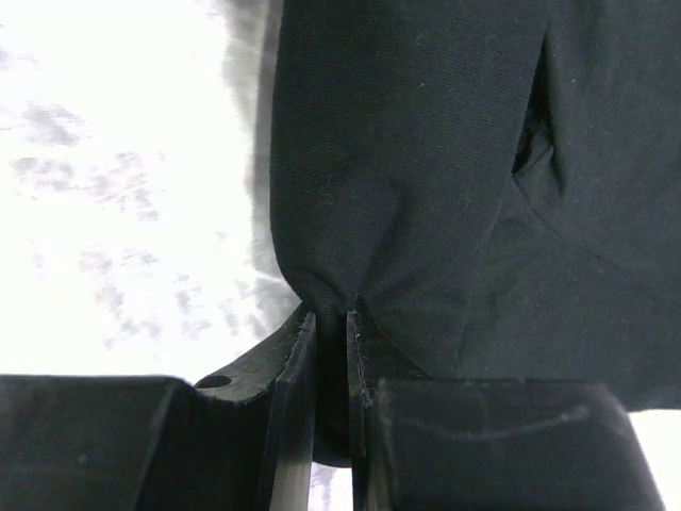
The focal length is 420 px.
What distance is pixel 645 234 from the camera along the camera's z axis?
0.193 metres

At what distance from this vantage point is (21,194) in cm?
14.2

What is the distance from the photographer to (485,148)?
144 millimetres

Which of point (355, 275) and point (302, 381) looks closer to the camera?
point (302, 381)

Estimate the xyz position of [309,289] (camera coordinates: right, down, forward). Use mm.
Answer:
(-13, 12, 139)

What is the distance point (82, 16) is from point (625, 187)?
0.219m

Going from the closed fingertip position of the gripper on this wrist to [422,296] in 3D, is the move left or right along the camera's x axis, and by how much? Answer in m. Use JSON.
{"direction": "right", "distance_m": 0.033}

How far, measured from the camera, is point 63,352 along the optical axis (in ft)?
0.520

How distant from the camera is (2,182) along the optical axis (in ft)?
0.460

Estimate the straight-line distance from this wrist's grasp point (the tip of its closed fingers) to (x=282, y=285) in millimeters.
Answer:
31

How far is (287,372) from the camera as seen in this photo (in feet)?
0.264

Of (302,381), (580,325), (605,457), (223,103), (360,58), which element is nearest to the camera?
(605,457)

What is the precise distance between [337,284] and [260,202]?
0.047 m

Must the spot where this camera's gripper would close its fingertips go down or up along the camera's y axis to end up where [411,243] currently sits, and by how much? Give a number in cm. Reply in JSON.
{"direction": "up", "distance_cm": 2.2}

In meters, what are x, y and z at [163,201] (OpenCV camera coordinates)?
(-0.068, -0.019, 0.152)

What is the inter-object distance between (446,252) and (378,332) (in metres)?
0.057

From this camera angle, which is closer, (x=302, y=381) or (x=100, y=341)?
(x=302, y=381)

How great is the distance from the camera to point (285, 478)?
73 millimetres

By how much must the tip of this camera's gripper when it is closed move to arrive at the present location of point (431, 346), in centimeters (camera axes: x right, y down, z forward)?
(3.8, 1.8, 1.6)

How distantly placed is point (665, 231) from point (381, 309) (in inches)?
5.87

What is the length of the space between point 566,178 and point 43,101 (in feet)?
0.639

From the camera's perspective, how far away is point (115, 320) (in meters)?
0.160

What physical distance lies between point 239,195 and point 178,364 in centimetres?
7.4

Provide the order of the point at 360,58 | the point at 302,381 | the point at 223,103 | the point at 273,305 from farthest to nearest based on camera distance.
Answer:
the point at 273,305, the point at 223,103, the point at 360,58, the point at 302,381

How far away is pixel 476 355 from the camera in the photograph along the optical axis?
186mm

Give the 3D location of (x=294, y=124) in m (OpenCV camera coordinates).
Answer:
(-0.018, -0.042, 0.136)

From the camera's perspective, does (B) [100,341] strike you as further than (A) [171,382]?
Yes
